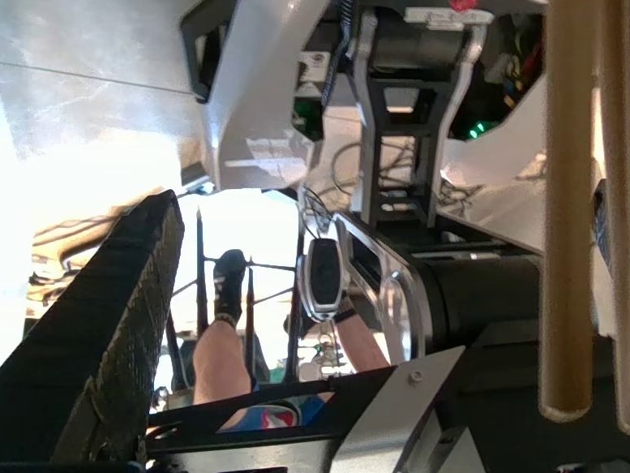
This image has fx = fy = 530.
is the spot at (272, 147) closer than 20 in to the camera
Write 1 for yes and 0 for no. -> 0
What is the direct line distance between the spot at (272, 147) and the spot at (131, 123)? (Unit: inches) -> Around 19.5 in, point to point.
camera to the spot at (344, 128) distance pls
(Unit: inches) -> The depth is 48.0 in.
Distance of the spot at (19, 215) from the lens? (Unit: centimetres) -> Somewhere near 116.8 cm.
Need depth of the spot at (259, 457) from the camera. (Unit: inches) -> Close to 14.4 in.
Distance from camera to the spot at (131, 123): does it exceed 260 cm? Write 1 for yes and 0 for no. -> 0
